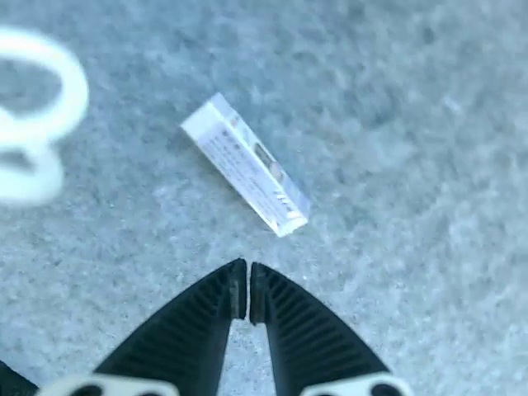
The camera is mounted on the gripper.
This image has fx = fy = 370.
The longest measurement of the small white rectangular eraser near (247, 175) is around 6 centimeters.
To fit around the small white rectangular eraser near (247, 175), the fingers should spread 2 centimeters.
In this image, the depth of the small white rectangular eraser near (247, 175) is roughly 15 centimeters.
